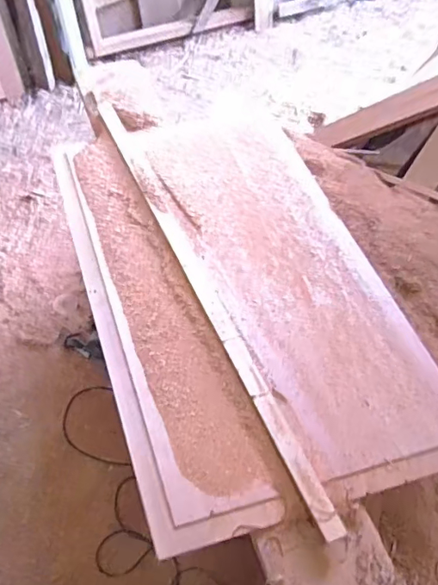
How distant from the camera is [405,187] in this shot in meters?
1.479

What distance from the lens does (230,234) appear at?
121.4cm

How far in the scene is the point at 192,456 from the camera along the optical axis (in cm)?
84.2

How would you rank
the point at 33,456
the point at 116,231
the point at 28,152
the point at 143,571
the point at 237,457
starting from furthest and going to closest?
the point at 28,152
the point at 33,456
the point at 143,571
the point at 116,231
the point at 237,457

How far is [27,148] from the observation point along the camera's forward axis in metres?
2.629

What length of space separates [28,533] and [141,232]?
3.263 feet

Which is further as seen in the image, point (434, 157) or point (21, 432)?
point (21, 432)

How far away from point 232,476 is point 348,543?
0.220 metres

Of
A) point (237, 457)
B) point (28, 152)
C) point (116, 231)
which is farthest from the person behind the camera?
point (28, 152)

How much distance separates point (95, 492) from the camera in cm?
149.1

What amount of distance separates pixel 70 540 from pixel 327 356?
3.302ft

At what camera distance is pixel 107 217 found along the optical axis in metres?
1.237

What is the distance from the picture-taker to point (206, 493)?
31.31 inches

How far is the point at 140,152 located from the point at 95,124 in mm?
207

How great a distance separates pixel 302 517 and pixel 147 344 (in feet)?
1.440

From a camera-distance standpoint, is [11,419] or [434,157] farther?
[11,419]

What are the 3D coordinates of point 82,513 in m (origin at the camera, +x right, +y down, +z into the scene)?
(-0.429, 0.685, 1.457)

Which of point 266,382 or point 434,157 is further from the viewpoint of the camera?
point 434,157

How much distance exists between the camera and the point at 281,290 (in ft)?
3.610

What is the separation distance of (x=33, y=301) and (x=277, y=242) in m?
1.151

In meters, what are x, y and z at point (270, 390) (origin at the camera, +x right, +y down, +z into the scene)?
(0.094, 0.185, 0.920)

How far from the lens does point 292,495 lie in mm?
802

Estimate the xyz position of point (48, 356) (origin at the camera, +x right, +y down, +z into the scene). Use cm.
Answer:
(-61.8, 23.7, 179.6)
